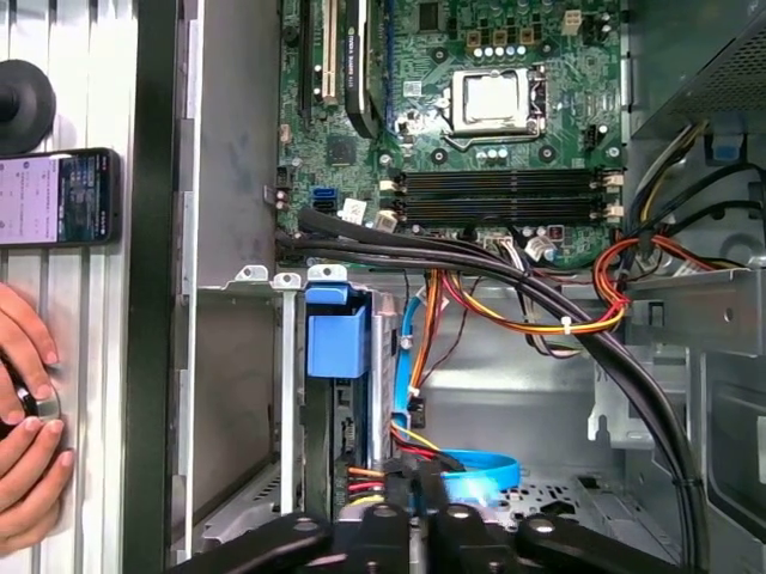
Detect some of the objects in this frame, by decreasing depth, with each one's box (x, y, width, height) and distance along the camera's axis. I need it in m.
1. black smartphone: [0, 148, 122, 101], 0.390 m
2. green motherboard: [276, 0, 348, 268], 0.342 m
3. black cable bundle: [279, 208, 430, 365], 0.275 m
4. blue plastic bracket: [305, 283, 65, 96], 0.202 m

